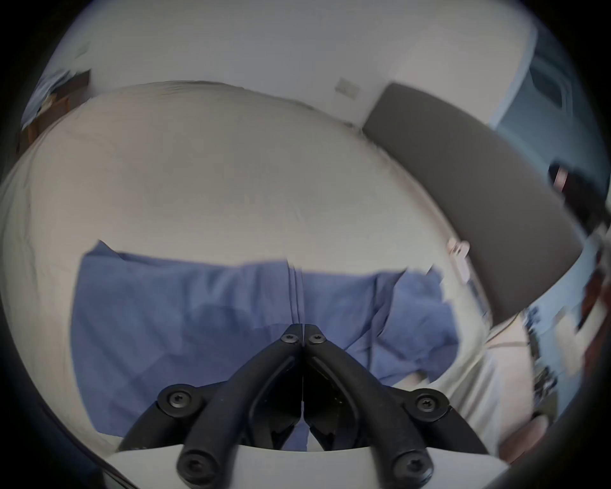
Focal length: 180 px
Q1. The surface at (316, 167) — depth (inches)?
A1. Approximately 16 in.

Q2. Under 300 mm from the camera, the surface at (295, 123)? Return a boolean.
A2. False

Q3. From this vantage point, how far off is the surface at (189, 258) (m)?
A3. Approximately 0.16 m.

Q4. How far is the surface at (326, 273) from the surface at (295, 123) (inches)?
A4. Approximately 25 in.

